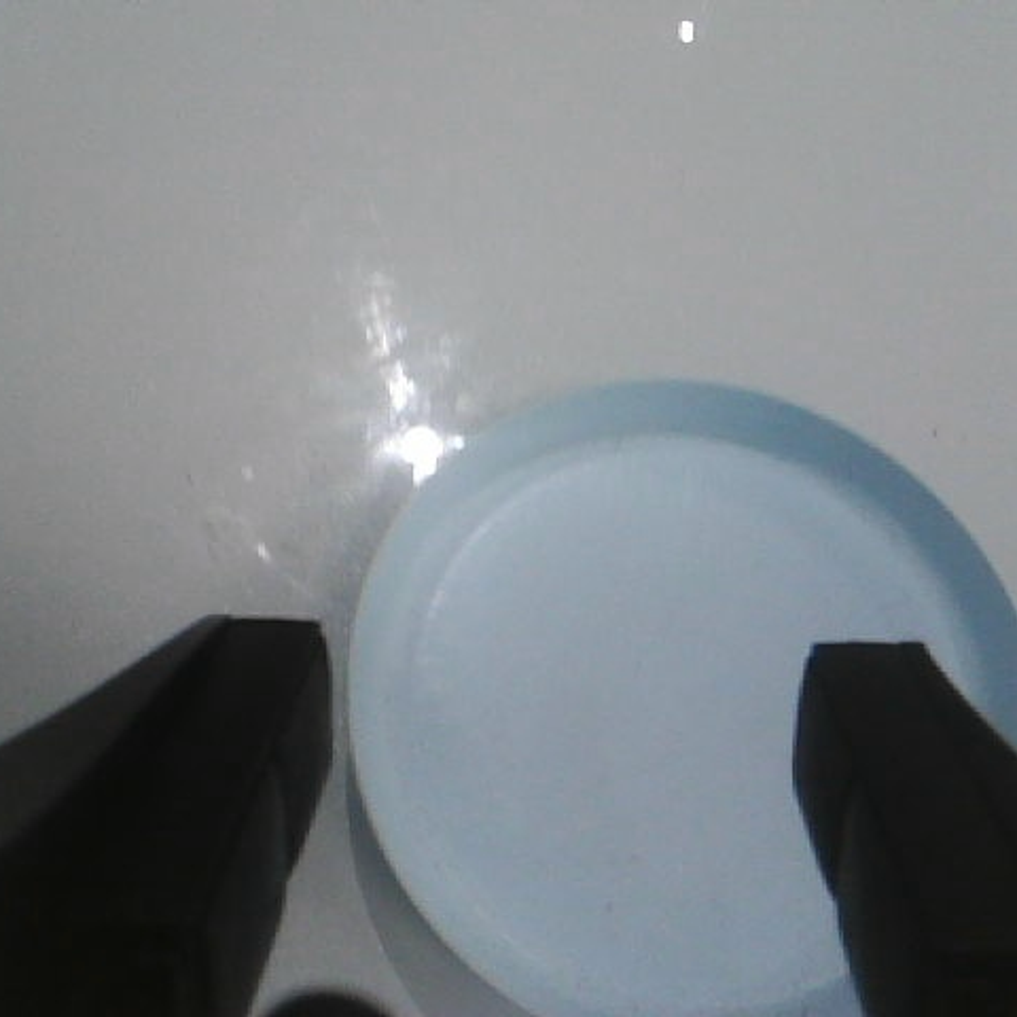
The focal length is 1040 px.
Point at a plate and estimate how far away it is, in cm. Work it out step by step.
Pixel: (596, 602)
Endpoints: (452, 946), (881, 454)
Size in the image = √((881 - 452)² + (946 - 454)²) = 653 px
True size ≈ 18.6 cm
Depth = focal length · true size / size in the image = 1040 · 18.6 / 653 = 29.6 cm
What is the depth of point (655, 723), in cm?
28.2
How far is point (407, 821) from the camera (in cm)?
26.0
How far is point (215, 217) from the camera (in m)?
0.345
